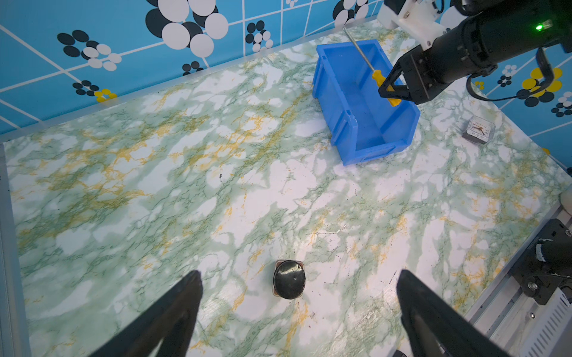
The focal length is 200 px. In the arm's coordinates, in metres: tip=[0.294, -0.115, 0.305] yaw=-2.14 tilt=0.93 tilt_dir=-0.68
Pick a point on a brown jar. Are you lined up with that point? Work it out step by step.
Brown jar: pixel (289, 280)
Going straight down, the gripper lands at: (273, 277)
Error right in the picture: about 0.021 m
Error up in the picture: about -0.003 m
Picture right, in the arm's axes = (cos(yaw), sin(yaw)) = (cos(-2.14), sin(-2.14)) = (-0.539, -0.842)
Picture up, in the arm's axes = (-sin(yaw), cos(yaw)) = (0.842, -0.539)
Move = error right * picture right + error up * picture up = 0.021 * (-0.539, -0.842) + (-0.003) * (0.842, -0.539) = (-0.014, -0.016) m
New position = tip + move = (0.294, -0.115) + (-0.014, -0.016) = (0.280, -0.131) m
Distance to move = sqrt((-0.014)^2 + (-0.016)^2) = 0.021 m
Lined up (within 0.02 m)? 0.021 >= 0.02, so no
